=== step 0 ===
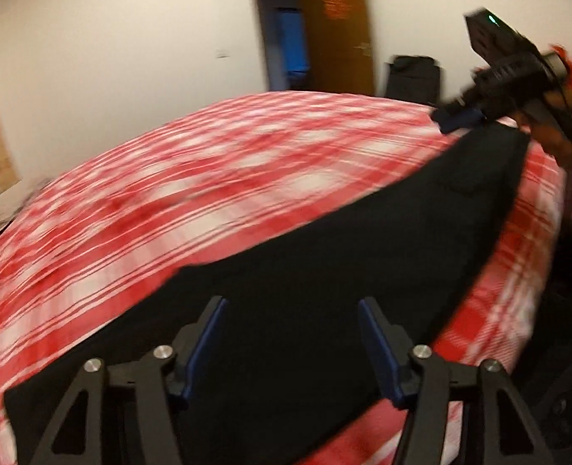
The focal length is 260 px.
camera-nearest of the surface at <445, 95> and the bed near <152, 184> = the bed near <152, 184>
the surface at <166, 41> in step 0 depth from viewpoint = 1.583 m
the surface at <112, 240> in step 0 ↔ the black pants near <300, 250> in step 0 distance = 0.271 m
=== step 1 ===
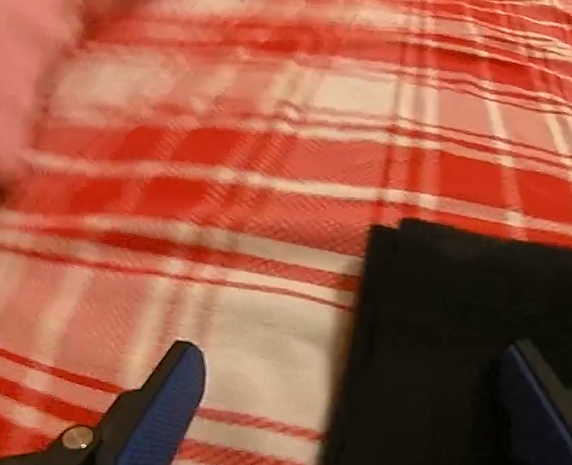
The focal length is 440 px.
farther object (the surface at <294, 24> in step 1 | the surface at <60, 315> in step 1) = the surface at <294, 24> in step 1
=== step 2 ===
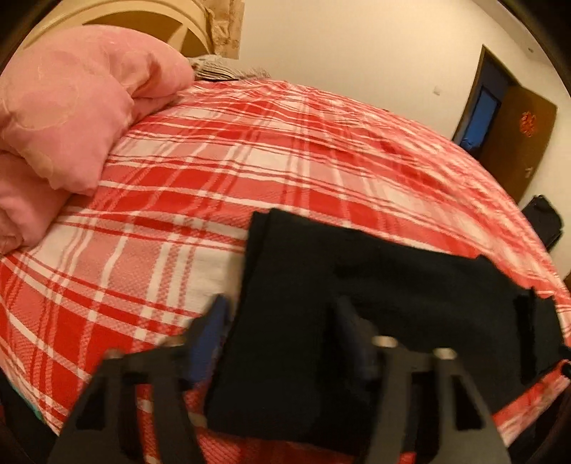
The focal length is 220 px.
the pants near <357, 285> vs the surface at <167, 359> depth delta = 0.059 m
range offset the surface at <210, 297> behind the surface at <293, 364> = 0.030 m
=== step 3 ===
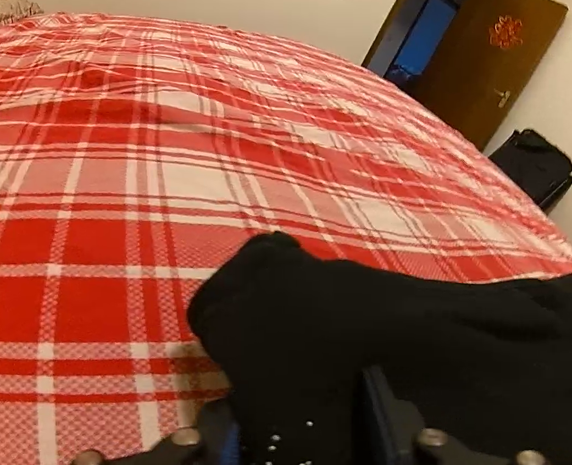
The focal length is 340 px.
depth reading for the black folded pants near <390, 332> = 0.124 m
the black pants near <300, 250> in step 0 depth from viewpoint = 0.229 m
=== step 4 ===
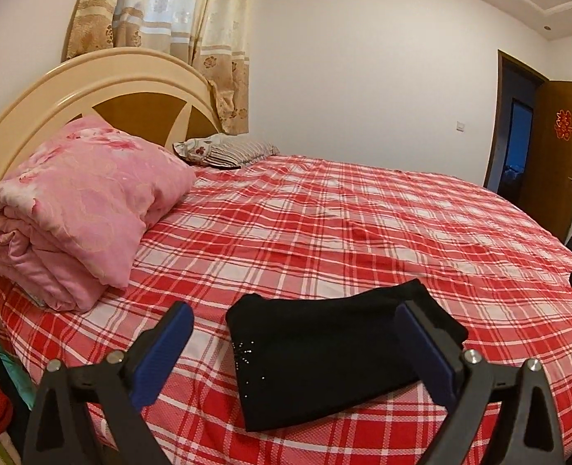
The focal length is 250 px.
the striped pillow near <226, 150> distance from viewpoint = 1.099 m
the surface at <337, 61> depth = 1.874 m
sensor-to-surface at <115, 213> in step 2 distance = 0.141 m
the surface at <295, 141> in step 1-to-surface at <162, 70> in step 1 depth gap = 0.061 m
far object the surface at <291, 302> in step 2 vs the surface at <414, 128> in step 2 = the surface at <414, 128> in step 2
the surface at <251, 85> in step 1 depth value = 0.246 m
